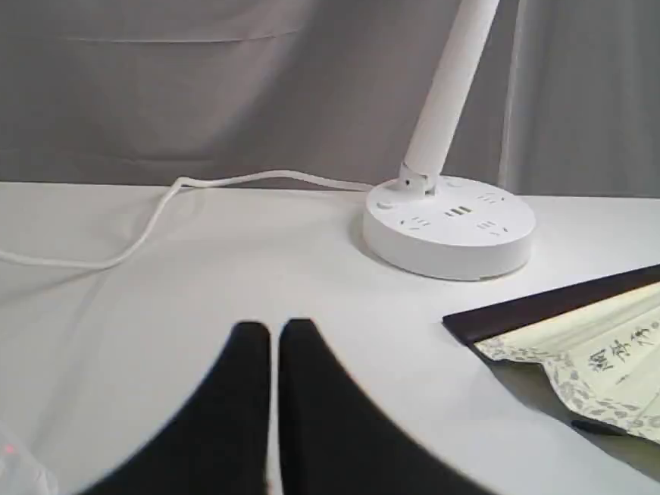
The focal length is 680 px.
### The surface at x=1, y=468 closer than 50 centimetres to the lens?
yep

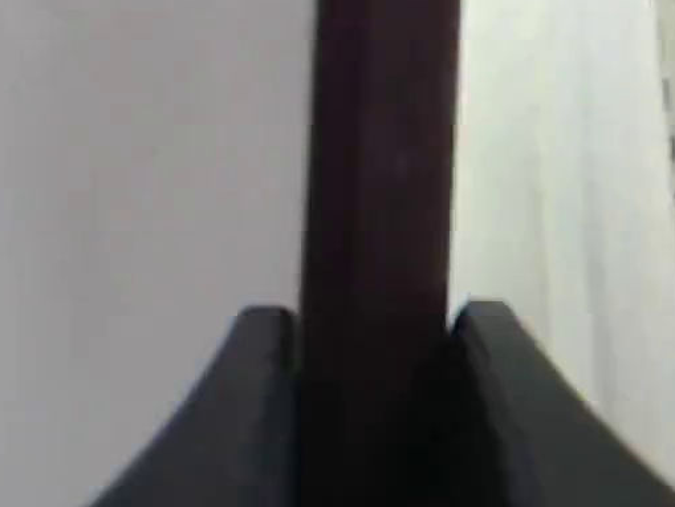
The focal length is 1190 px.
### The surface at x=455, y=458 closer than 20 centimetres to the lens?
yep

